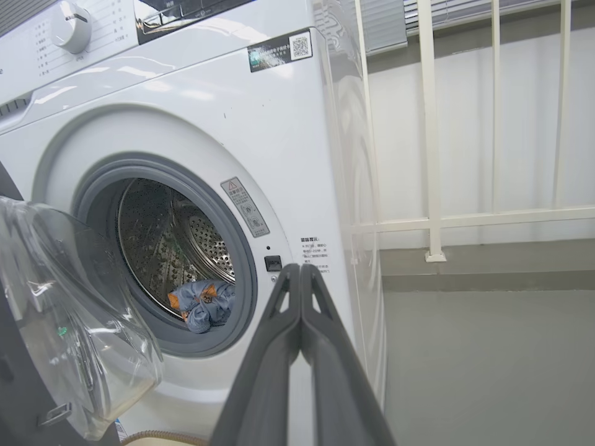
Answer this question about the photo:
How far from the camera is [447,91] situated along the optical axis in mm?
1041

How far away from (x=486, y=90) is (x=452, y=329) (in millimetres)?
790

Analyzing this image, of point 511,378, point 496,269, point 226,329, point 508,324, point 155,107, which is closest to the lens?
point 155,107

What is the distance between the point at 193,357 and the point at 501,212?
103.2 cm

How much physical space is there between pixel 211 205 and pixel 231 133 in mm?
97

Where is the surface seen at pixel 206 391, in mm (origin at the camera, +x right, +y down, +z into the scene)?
(-146, 272, 479)

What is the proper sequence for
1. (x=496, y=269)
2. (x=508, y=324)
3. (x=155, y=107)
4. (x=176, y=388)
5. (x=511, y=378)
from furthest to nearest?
1. (x=496, y=269)
2. (x=508, y=324)
3. (x=511, y=378)
4. (x=176, y=388)
5. (x=155, y=107)

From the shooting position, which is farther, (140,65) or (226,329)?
(226,329)

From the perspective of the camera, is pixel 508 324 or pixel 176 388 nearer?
pixel 176 388

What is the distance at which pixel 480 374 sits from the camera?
67.2 centimetres

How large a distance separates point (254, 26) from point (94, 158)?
291mm

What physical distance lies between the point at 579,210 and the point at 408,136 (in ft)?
1.884

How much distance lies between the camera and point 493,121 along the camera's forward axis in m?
1.014

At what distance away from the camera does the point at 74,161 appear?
43.2 centimetres

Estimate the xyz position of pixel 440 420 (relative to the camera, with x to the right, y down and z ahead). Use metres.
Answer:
(0.281, 0.387, 0.582)

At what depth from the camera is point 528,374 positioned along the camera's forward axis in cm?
64.7

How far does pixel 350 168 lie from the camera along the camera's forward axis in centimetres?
39.4

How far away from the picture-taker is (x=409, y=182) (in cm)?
110.5

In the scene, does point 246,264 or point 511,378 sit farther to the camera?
point 511,378

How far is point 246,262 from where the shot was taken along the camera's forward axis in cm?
38.9

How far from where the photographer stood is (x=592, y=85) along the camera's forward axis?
0.878 metres

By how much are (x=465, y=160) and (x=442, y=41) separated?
0.412 m

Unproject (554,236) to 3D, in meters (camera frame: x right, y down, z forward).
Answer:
(0.934, 0.049, 1.081)
